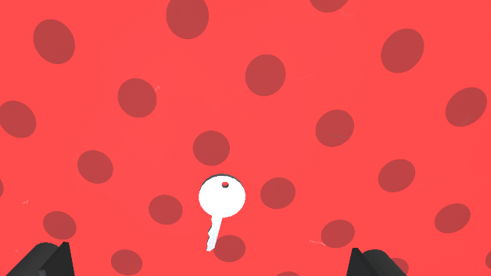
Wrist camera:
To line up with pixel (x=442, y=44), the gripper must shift right.
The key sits four centimetres from the gripper's fingertips.
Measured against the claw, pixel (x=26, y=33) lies left.
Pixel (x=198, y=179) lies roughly five centimetres from the fingertips.
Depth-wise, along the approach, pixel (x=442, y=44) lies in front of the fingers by five centimetres.
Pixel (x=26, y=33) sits twelve centimetres from the camera.
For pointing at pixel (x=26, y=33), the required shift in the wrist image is up.
